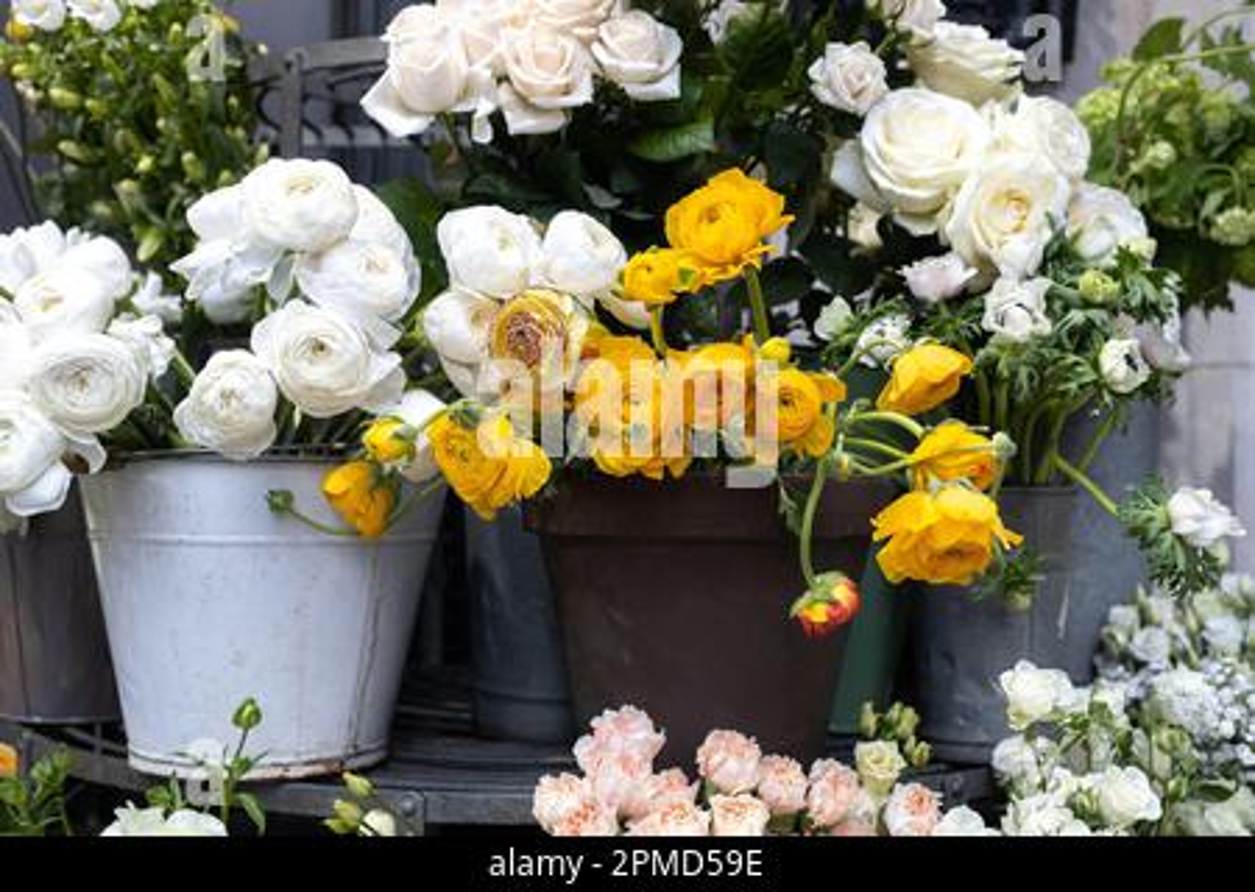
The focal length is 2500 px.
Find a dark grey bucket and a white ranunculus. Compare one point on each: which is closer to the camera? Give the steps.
Dark grey bucket: at (997, 634), depth ≈ 180.6 cm
White ranunculus: at (327, 360), depth ≈ 158.0 cm
Depths: 158.0 < 180.6
Answer: white ranunculus
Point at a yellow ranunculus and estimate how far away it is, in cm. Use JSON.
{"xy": [941, 536], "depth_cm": 148.5}
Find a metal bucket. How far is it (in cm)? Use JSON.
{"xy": [252, 611], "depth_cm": 164.0}
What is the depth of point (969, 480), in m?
1.53
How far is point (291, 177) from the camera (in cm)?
161.2
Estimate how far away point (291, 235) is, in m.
1.60
